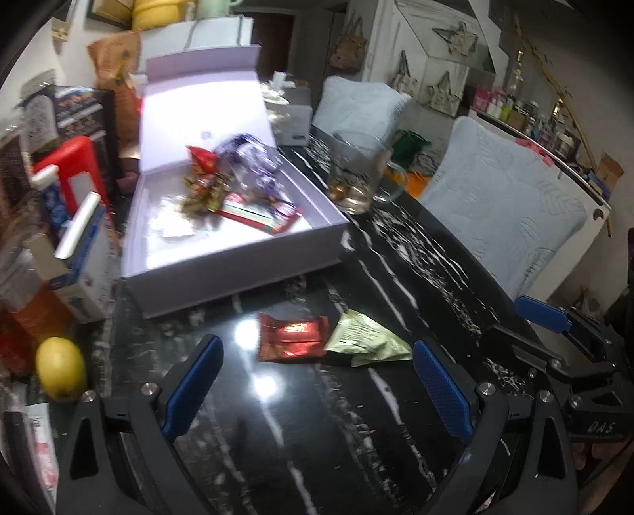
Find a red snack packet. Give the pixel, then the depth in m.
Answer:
(293, 343), 0.195 m

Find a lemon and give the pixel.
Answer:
[61,368]

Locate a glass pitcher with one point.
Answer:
(356, 186)

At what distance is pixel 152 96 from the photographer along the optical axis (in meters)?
0.279

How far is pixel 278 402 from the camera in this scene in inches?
6.65

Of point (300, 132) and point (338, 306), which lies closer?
point (338, 306)

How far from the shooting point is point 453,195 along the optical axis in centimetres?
56.7

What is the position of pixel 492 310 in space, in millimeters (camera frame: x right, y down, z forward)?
(241, 58, 265)

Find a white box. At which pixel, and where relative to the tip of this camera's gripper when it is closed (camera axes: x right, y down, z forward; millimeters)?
[237, 277], offset (-74, -26, 93)

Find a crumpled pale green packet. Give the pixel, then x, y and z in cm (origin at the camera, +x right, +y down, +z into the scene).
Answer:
(366,340), at (4.2, 6.0, 19.3)

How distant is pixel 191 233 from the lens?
0.913 ft

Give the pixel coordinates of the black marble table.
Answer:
(317,435)

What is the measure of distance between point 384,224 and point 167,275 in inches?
11.84

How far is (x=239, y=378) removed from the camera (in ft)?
0.583

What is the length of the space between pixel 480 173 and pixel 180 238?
685mm

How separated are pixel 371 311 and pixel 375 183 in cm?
18.9

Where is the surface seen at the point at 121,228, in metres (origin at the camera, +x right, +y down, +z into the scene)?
(-0.291, -0.060, 0.277)

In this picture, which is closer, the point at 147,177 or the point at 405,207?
the point at 147,177

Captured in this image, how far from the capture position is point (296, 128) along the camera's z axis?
1.714ft

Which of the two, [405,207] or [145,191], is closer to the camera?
[145,191]

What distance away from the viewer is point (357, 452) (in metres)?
0.146

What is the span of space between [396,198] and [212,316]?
0.376 metres

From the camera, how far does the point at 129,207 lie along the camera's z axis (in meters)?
0.313
